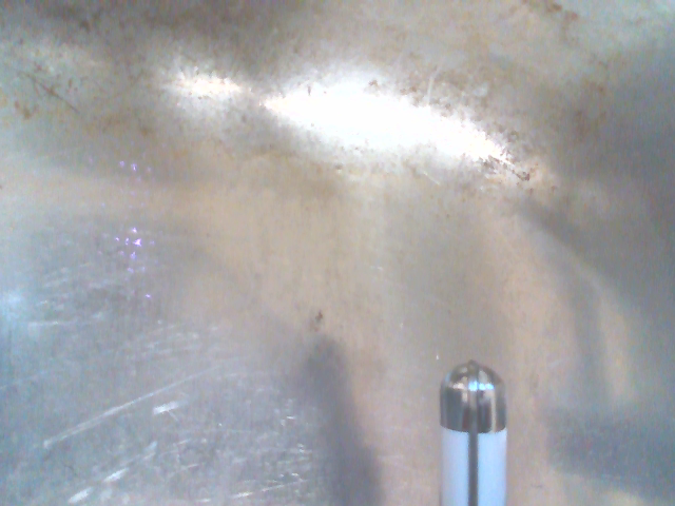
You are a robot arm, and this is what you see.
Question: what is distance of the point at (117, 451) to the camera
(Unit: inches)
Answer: Depth: 6.0 inches.

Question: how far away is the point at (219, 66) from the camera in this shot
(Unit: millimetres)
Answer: 152 millimetres from the camera.

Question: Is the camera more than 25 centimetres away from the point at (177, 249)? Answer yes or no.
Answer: no

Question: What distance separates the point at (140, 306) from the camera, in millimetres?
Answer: I'd say 153 millimetres.

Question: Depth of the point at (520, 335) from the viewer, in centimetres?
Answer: About 19.3 centimetres from the camera.

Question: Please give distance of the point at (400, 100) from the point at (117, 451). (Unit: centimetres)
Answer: Looks like 11.1 centimetres.

